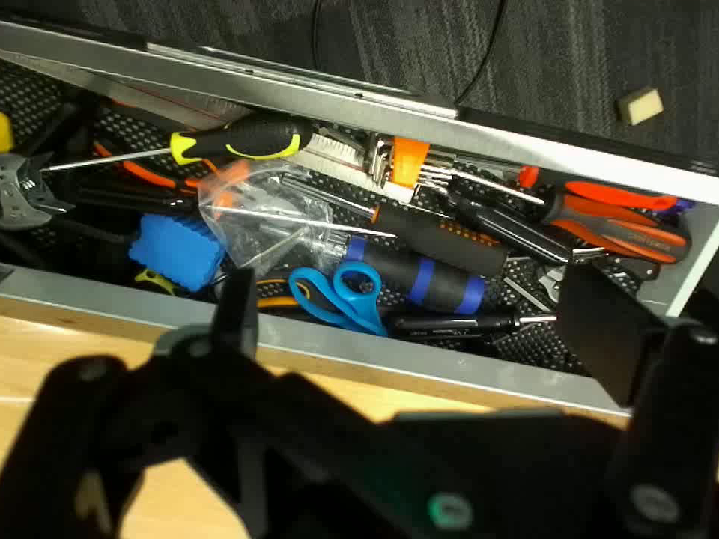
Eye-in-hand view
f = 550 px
Is the blue-banded handle at x=414, y=273 less than 100 cm away from where the picture was taken? yes
dist the surface at x=422, y=202 to the blue-banded handle at x=414, y=273 in cm? 5.6
Estimate the real-world distance between the surface at x=116, y=164 and the surface at x=368, y=198. Answer in cm. 19.3
What's the range from the camera to the surface at x=116, y=164 in cm? 40.7
How far is the surface at x=415, y=401 from me, looking through this camera in cm? 39.0
From this vantage point, how far off is the surface at x=77, y=147 in cm? 39.7
